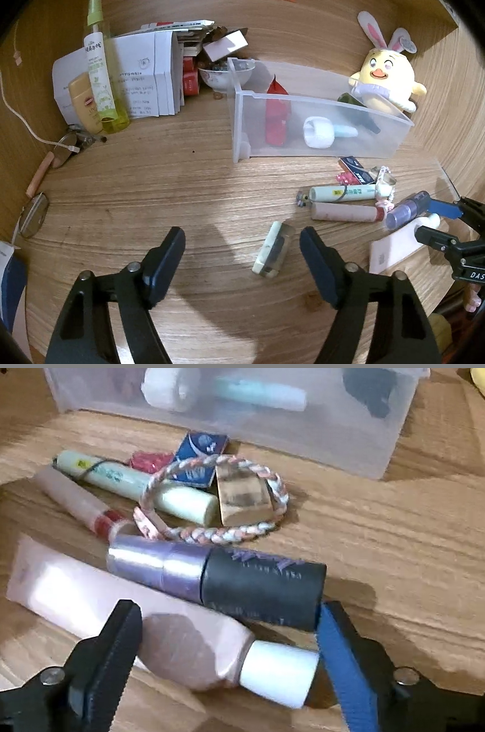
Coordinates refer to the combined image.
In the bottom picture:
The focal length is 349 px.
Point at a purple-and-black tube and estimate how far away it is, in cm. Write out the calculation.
Pixel: (222, 576)
Edge pixels: (209, 609), (220, 546)
Size in the image = √((220 − 209)² + (609 − 546)²) = 64 px
Real size ≈ 2.4 cm
Distance from the camera = focal length × real size / size in the image = 349 × 2.4 / 64 = 13.1 cm
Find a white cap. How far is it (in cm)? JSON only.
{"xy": [278, 672], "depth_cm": 10.2}
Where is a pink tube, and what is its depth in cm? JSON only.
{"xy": [177, 633], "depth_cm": 11.5}
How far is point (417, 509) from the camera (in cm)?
17.2
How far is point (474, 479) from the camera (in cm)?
18.6
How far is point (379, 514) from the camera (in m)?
0.17
